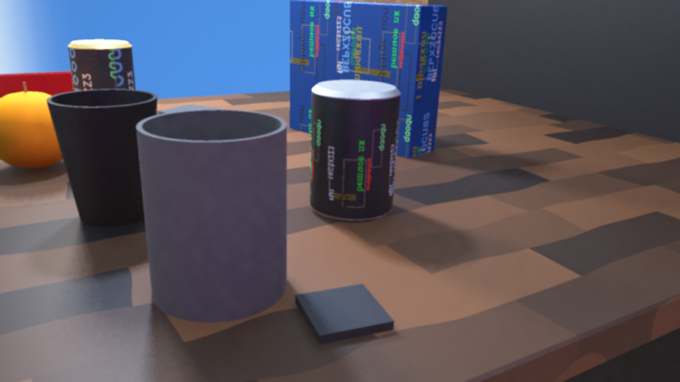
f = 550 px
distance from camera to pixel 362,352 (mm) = 298
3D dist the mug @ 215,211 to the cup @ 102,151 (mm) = 165
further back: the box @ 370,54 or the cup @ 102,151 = box
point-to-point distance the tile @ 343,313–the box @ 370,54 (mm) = 408
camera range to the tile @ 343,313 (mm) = 322
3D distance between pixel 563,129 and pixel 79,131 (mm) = 681
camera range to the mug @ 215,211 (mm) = 297
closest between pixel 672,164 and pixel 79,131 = pixel 79,131
